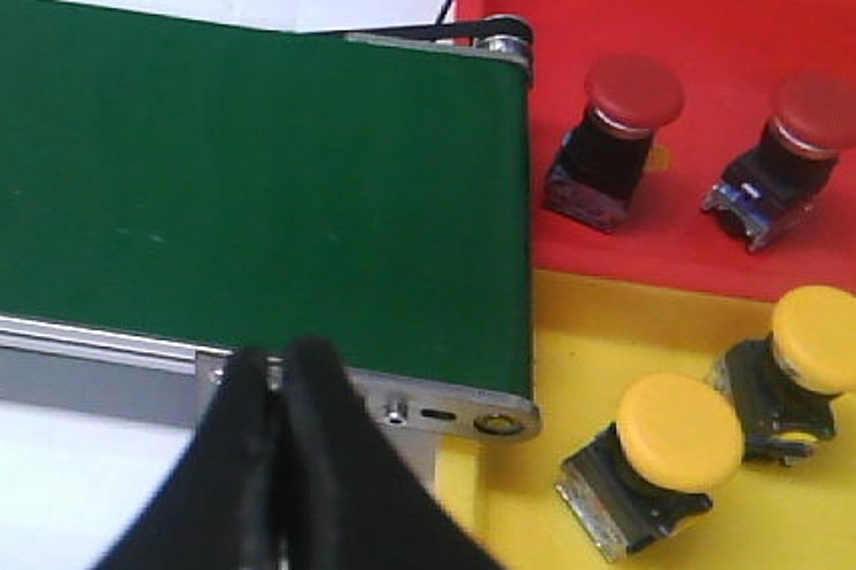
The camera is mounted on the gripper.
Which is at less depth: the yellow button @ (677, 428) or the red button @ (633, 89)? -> yellow button
